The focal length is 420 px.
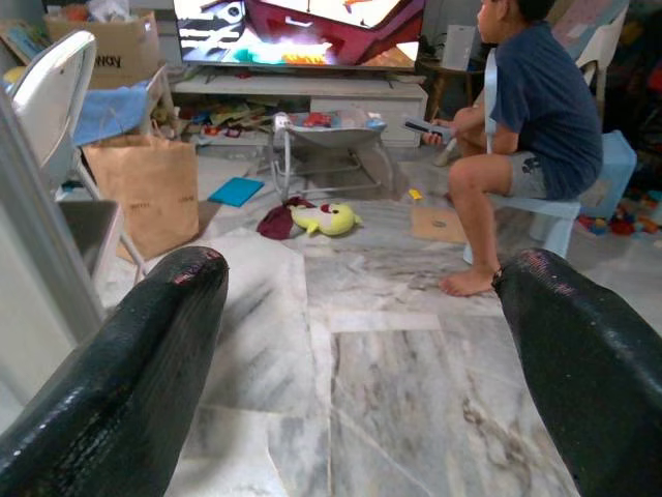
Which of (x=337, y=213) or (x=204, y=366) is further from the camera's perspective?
(x=337, y=213)

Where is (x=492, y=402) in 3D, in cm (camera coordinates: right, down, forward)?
(38.4, 38.0, 99.1)

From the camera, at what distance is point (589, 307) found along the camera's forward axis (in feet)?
0.236

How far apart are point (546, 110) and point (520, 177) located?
188 millimetres

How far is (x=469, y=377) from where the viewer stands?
3.417 feet

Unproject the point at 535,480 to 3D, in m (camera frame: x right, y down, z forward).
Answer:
(0.419, 0.489, 0.853)

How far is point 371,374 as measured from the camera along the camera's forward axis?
1031 millimetres

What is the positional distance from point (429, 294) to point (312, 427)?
55.3 centimetres

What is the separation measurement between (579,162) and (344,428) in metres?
0.946

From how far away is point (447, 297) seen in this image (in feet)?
4.155

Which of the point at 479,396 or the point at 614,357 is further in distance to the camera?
the point at 479,396

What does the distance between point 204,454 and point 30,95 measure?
71.7 cm

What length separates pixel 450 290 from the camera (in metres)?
1.276

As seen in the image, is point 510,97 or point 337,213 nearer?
point 510,97

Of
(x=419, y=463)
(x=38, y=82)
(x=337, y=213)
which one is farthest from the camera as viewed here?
(x=337, y=213)

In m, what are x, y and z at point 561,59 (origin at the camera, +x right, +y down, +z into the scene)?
(0.615, -0.491, 1.113)

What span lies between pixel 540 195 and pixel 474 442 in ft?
2.360

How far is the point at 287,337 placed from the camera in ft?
3.629

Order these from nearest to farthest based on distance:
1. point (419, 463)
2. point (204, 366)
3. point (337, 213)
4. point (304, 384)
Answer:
point (204, 366) → point (419, 463) → point (304, 384) → point (337, 213)

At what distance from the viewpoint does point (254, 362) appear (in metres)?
1.036

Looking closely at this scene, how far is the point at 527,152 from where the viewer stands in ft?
3.930

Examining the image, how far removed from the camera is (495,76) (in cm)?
112.0

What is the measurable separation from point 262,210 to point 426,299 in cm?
69.9
